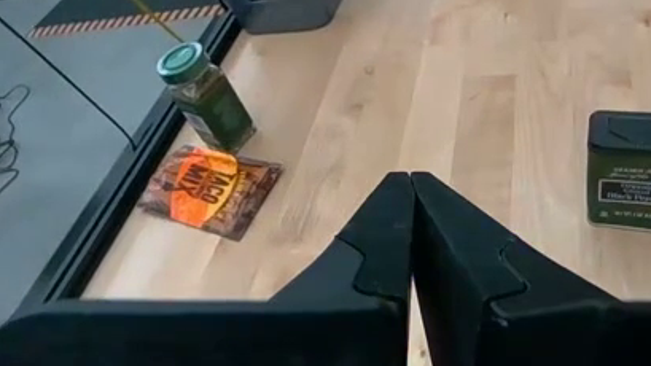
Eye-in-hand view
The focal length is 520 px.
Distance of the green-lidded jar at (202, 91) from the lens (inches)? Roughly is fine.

18 inches

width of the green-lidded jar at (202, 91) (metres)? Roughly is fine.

0.05 metres

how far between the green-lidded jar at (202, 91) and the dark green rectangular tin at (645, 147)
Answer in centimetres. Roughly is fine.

35 centimetres

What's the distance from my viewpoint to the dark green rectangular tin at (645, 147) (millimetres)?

288 millimetres

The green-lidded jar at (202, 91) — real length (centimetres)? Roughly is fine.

11 centimetres

